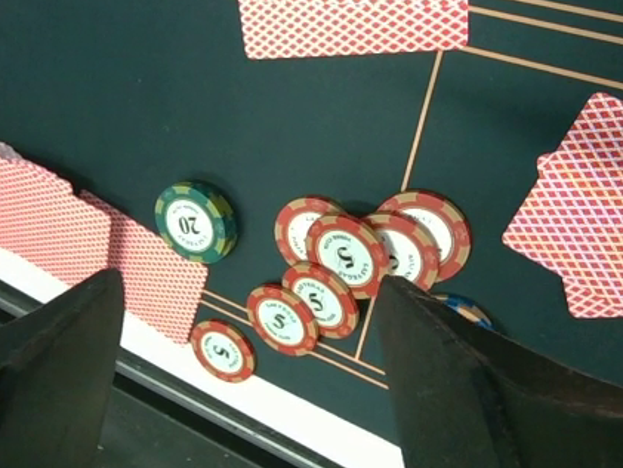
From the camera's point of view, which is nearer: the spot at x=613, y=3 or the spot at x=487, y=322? the spot at x=613, y=3
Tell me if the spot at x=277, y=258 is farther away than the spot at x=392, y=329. yes
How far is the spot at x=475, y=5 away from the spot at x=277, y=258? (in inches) 5.4 inches
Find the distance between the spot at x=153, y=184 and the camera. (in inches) 11.4 inches
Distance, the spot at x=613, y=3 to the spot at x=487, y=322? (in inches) 4.8 inches
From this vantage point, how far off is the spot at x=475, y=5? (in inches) 7.7 inches
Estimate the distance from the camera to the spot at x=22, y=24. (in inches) 11.0 inches
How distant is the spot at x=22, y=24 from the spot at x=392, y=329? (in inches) 9.9 inches
